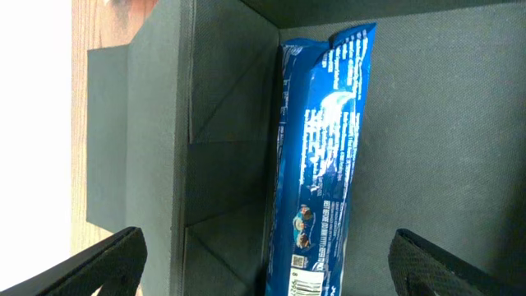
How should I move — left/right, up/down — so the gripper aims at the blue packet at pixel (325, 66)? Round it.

Right 3 cm, up 5 cm

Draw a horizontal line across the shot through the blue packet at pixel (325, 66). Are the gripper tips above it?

No

